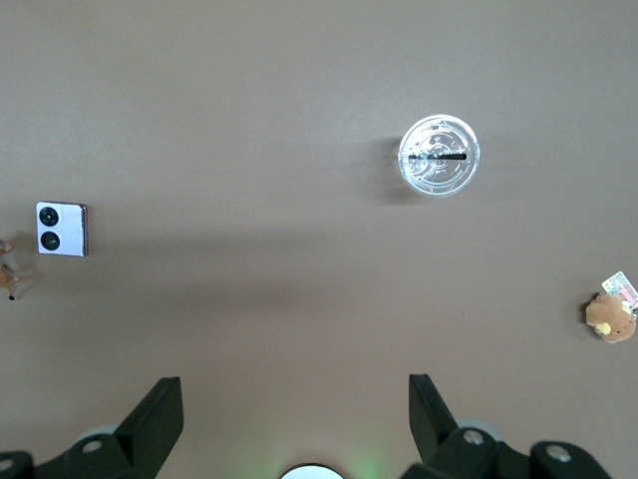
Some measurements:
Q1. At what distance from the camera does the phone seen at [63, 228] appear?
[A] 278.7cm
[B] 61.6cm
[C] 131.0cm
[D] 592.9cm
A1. B

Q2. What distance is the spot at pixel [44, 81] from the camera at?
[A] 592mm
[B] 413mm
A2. A

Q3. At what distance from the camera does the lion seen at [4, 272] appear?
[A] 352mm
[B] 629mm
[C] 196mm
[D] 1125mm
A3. B

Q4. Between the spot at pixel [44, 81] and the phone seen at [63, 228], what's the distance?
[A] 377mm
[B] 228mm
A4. B

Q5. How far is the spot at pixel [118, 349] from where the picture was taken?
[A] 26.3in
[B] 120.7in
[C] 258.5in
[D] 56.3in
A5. A

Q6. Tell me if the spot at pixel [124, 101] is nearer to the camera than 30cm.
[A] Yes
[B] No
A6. B

